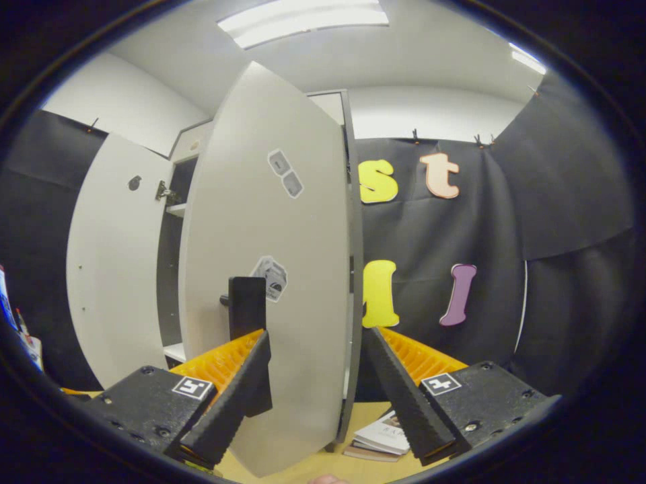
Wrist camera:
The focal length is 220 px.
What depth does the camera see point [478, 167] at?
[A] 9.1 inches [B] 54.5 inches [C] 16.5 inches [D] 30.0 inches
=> [D] 30.0 inches
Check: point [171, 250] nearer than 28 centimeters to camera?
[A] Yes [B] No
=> [B] No
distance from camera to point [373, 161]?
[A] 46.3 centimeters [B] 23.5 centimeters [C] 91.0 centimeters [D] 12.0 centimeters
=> [C] 91.0 centimeters
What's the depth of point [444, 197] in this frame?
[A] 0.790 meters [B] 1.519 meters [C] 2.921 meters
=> [A] 0.790 meters
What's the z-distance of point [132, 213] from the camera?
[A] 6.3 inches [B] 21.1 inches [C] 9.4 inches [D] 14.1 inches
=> [D] 14.1 inches
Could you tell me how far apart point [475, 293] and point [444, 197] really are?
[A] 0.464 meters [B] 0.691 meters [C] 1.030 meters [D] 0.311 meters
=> [A] 0.464 meters
